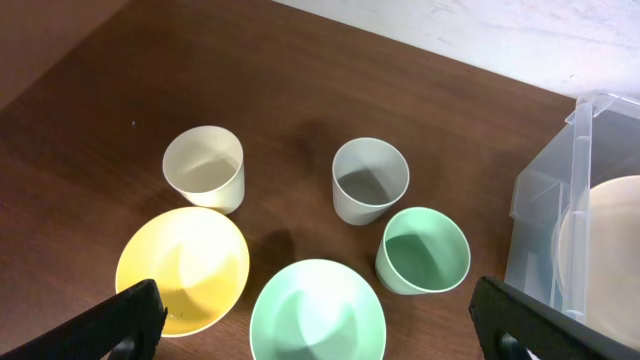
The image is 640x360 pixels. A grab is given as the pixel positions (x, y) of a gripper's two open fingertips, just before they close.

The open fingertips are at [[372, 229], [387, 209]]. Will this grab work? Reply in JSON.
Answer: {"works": false, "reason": "blocked"}

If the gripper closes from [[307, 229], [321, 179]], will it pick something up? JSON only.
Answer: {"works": false, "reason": "blocked"}

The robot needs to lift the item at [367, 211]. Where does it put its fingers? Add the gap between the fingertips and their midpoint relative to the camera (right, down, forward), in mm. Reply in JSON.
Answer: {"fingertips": [[348, 233], [355, 189]], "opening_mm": 50, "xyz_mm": [33, 30, 334]}

